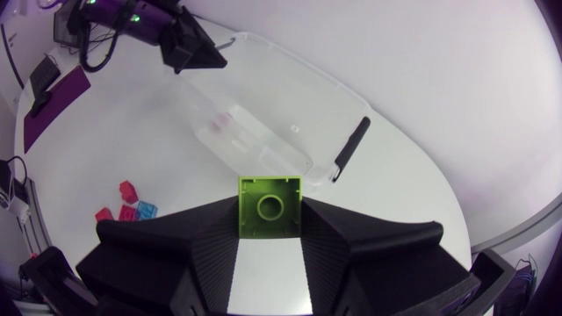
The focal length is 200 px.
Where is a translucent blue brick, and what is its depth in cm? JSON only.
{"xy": [145, 213], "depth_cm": 27.0}
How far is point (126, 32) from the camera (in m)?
0.14
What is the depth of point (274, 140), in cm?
43.1
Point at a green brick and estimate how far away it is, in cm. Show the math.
Pixel: (270, 194)
Opposite edges: (270, 176), (270, 238)
Span in the image = 238 - 176 = 62 px
Physical span ≈ 3.3 cm
Distance = focal length × physical span / span in the image = 200 × 3.3 / 62 = 10.6 cm
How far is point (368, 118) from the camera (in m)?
0.25
